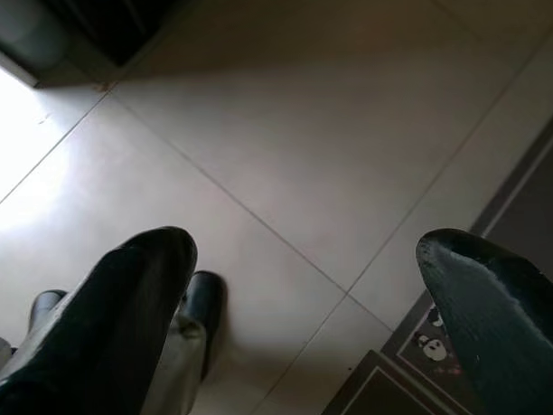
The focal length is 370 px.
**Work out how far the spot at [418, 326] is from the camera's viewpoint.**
66.2 centimeters, roughly.

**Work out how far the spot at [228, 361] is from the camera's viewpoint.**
63.9 centimeters, roughly.

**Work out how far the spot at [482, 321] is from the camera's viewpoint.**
7.3 centimeters, roughly.

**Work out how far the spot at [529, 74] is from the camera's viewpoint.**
84.6 centimeters, roughly.

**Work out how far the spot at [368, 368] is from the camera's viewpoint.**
65.1 centimeters, roughly.

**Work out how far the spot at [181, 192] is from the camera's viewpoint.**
67.7 centimeters, roughly.

